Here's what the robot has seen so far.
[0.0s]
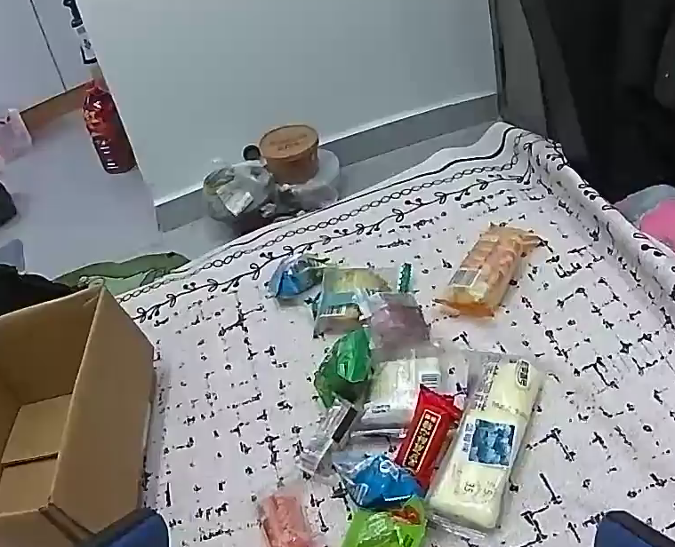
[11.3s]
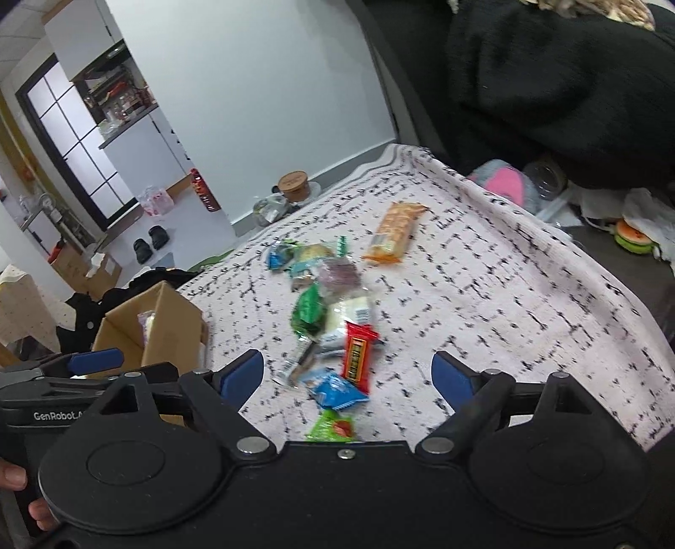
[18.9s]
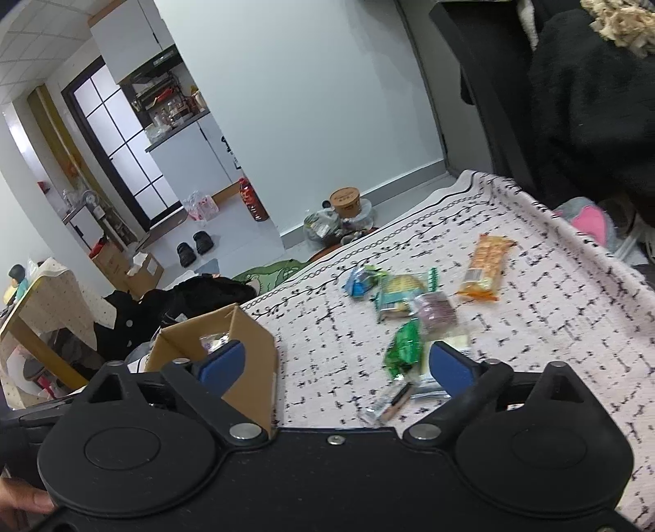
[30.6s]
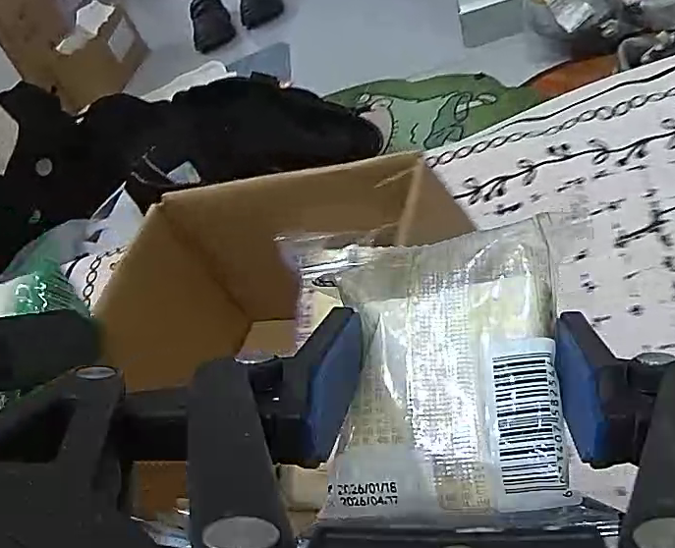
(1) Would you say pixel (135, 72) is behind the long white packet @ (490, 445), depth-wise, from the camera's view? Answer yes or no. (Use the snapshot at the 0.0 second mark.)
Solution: Yes.
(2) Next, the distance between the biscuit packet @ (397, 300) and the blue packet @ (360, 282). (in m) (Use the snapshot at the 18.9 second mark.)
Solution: Approx. 0.062m.
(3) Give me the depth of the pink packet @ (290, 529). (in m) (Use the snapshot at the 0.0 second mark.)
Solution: Approx. 0.375m.
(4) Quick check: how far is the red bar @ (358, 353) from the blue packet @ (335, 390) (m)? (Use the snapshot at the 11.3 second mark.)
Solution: Approx. 0.040m.
